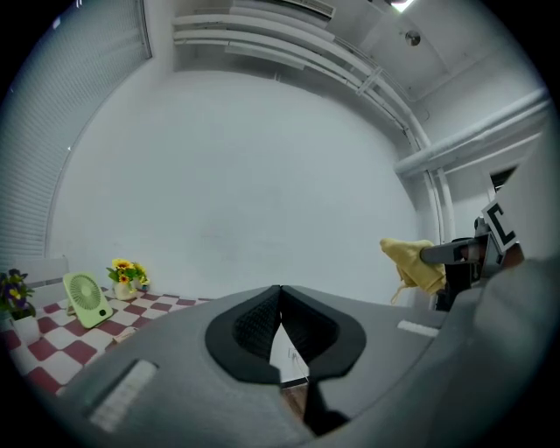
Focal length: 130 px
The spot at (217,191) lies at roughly 25.0 inches from the camera.
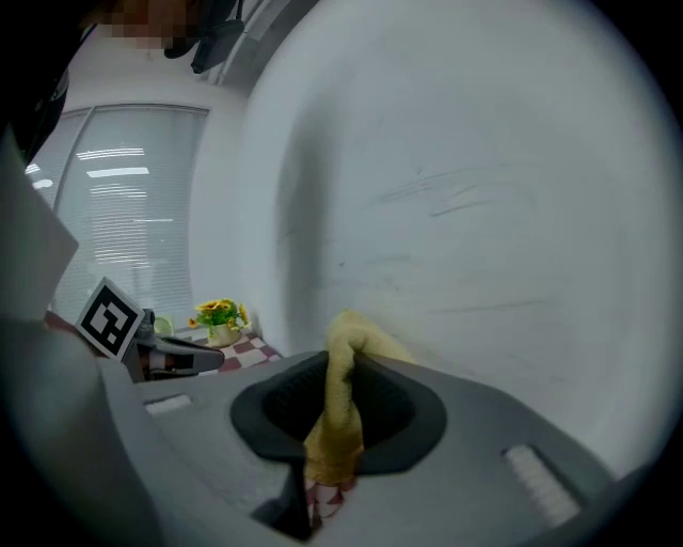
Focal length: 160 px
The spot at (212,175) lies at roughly 32.6 inches from the camera.
